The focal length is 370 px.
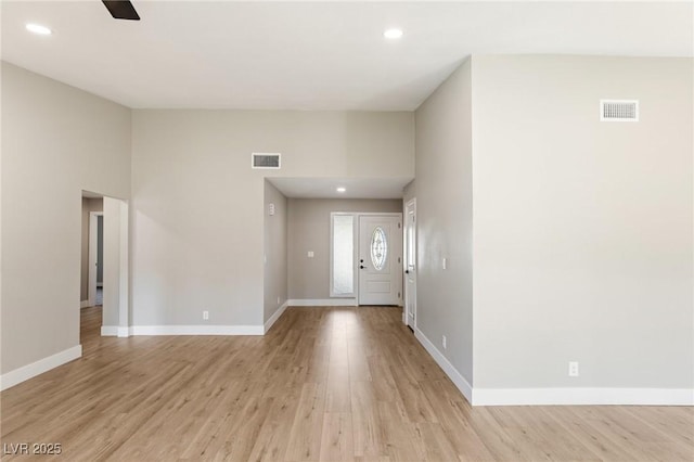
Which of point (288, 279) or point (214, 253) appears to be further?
point (288, 279)

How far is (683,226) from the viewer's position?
3246mm

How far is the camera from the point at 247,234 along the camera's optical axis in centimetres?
539

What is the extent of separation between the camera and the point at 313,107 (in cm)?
513

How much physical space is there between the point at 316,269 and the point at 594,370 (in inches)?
225

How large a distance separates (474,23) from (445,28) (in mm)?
225

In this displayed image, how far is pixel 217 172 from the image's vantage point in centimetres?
539

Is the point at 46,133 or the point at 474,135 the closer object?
the point at 474,135

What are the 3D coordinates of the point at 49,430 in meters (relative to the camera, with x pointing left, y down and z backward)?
(2.19, 1.47, -2.71)

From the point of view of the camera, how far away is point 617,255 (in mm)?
3240

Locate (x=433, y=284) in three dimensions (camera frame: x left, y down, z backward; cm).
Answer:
(-104, 65, -444)

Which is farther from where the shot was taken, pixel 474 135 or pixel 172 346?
pixel 172 346

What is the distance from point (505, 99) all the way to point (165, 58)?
3.24m

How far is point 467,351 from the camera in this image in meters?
3.32

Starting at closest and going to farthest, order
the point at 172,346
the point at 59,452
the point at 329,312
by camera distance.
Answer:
the point at 59,452, the point at 172,346, the point at 329,312

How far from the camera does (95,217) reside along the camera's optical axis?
786 centimetres

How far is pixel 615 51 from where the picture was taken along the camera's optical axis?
3.23 metres

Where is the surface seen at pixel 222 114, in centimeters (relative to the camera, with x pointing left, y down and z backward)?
(181, -170, -534)

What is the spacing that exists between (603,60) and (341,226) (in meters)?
5.67

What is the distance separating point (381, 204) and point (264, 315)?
3.84 meters

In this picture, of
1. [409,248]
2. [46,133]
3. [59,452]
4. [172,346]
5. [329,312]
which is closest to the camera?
[59,452]

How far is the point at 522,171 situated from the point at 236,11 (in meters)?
2.68

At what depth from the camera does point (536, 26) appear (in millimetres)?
2883
